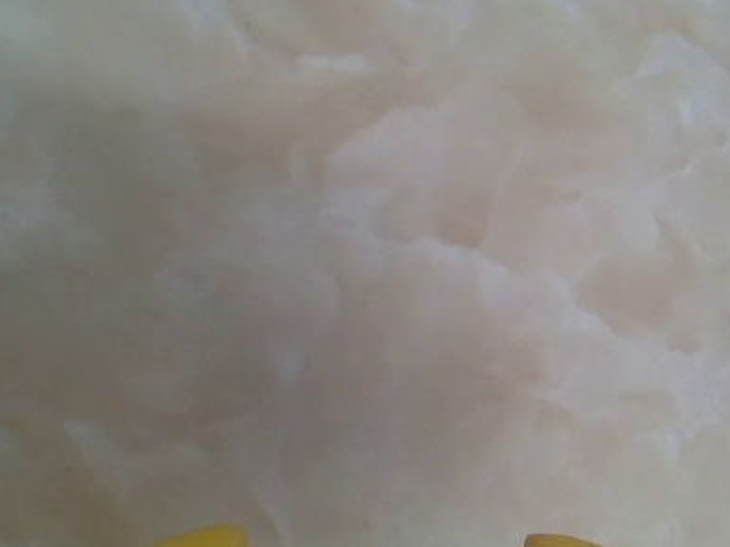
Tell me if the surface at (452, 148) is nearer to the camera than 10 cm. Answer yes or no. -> No
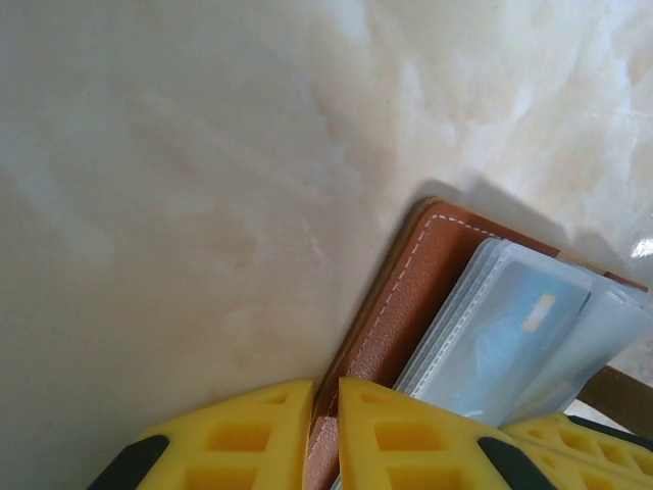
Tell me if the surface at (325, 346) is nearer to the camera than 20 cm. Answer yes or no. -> Yes
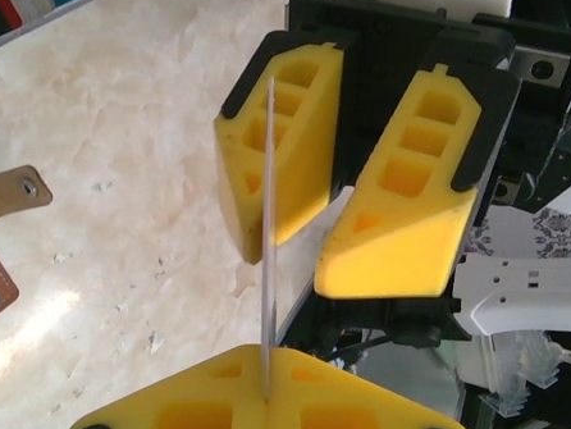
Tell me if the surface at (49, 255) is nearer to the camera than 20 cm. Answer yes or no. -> No
